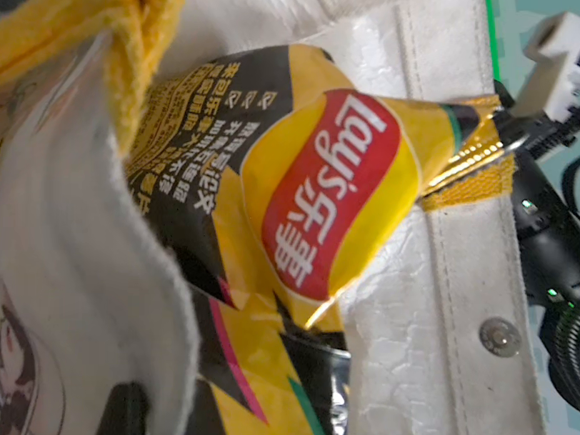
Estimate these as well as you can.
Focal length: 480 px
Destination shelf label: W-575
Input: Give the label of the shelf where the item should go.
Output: The item should go to the shelf labelled W-575.
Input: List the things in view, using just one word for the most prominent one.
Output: Packet
Input: At what distance from the camera does the packet at pixel (318,199) appear in centimetres? Return JSON.
Output: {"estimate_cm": 12.4}
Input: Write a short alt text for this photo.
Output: A yellow and black snack bag with a red and yellow logo rests against a white bag with a metal snap.
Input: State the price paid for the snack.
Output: Can't tell from the photo.
